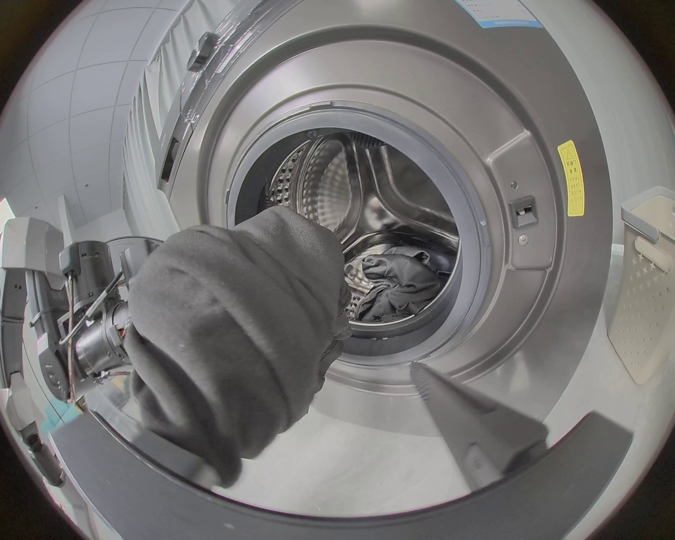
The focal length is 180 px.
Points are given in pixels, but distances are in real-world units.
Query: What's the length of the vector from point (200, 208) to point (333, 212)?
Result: Looks like 13 in.
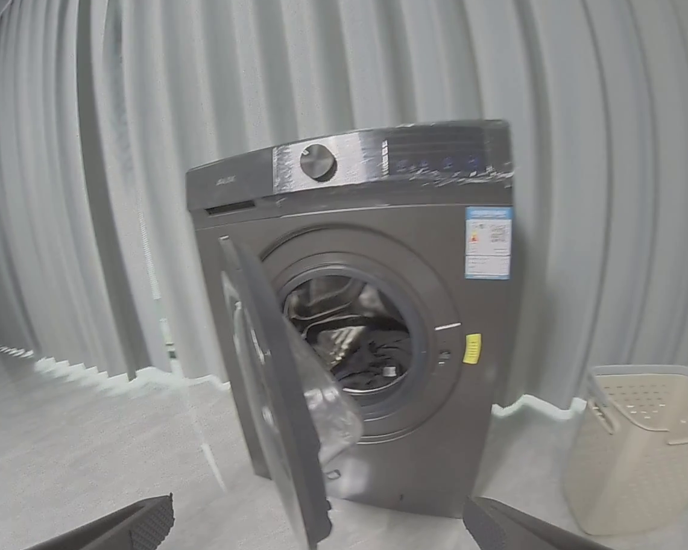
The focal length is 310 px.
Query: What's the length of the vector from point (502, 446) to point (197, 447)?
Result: Looks like 41 in.
